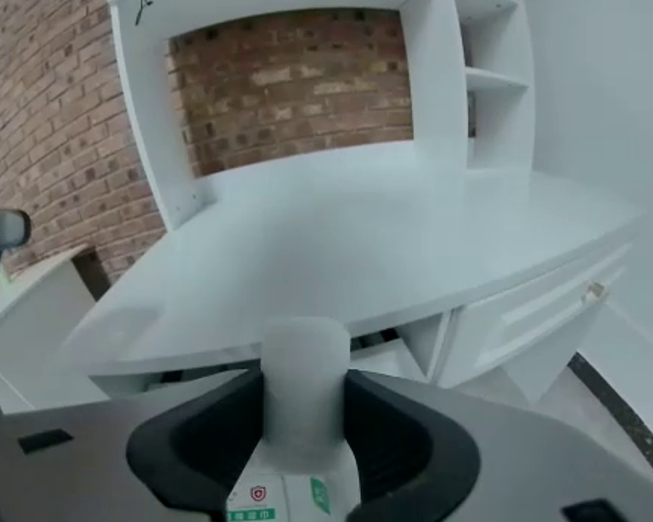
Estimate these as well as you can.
depth at the spot at pixel (421, 141) = 60.7 cm
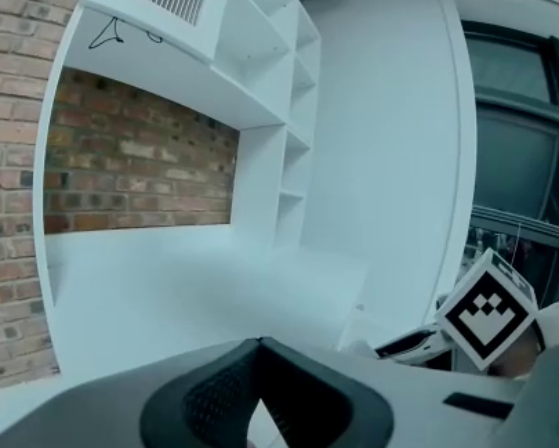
depth at the spot at pixel (347, 155) = 115.4 cm
